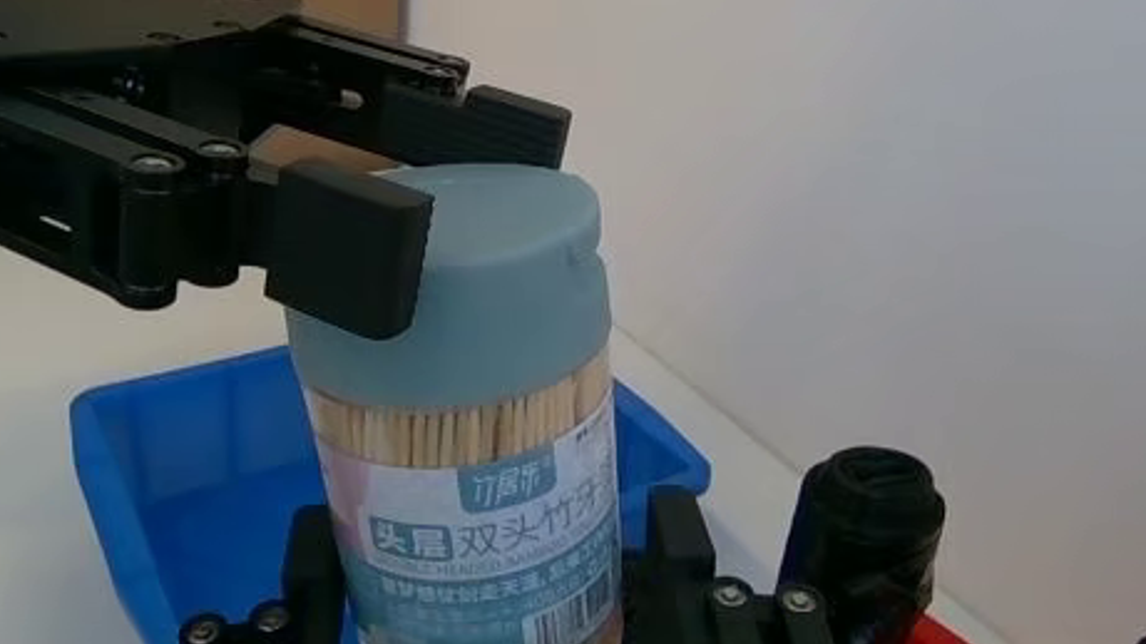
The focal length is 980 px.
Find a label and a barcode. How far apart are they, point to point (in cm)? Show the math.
Label: pixel (481, 568), depth ~ 13.3 cm
Barcode: pixel (553, 630), depth ~ 14.0 cm
Difference across the image ~ 1.5 cm
Depth difference = 14.0 - 13.3 = 0.7 cm
Distance = sqrt(difference across the image**2 + depth difference**2) = sqrt(1.5**2 + 0.7**2) = 1.7 cm
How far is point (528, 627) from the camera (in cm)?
13.9
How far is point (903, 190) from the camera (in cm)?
45.2
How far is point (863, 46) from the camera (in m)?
0.457
